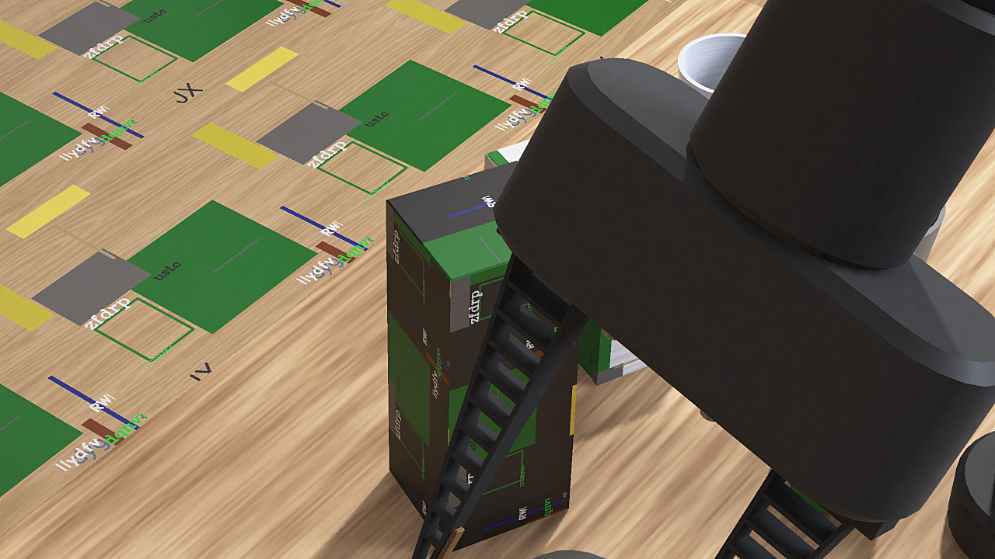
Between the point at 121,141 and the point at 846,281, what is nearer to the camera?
the point at 846,281

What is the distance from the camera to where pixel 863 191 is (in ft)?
1.677

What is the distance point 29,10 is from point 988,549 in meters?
1.952

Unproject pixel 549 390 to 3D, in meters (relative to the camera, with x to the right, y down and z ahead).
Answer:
(0.026, 0.054, 1.061)

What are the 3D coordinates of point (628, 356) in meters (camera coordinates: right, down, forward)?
(0.073, 0.043, 1.197)

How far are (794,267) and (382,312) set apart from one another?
735 mm

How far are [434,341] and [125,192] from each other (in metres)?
1.521

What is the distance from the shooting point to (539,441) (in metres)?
1.081

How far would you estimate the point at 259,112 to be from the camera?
2615 mm

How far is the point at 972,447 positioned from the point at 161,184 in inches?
60.41

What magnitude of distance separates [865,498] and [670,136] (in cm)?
10.3

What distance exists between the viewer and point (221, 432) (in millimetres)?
1163

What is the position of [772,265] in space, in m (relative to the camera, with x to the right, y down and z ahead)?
(0.067, -0.003, 0.524)

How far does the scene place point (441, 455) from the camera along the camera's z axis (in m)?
1.063

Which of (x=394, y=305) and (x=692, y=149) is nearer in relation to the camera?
(x=692, y=149)

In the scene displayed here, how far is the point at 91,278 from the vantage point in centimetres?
236.8

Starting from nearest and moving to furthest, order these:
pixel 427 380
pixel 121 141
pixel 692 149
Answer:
pixel 692 149
pixel 427 380
pixel 121 141

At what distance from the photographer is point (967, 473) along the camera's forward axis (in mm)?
1102

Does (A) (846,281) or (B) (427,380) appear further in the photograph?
(B) (427,380)

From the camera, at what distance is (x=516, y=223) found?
0.564m

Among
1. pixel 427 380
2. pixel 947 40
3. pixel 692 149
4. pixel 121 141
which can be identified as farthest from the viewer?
pixel 121 141

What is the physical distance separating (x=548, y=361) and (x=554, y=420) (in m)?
0.489

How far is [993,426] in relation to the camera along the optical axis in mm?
1181
